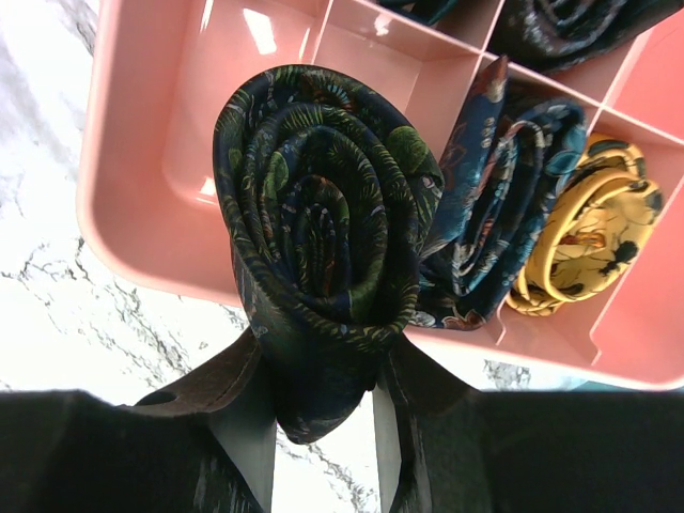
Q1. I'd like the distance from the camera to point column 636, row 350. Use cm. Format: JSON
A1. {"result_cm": 23.4}

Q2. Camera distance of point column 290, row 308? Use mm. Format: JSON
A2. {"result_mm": 84}

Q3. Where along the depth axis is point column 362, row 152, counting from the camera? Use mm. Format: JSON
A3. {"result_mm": 118}

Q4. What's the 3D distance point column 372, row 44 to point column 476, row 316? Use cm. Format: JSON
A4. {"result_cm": 14.4}

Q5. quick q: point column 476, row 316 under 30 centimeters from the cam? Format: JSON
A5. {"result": true}

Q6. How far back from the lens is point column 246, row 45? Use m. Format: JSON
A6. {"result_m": 0.201}

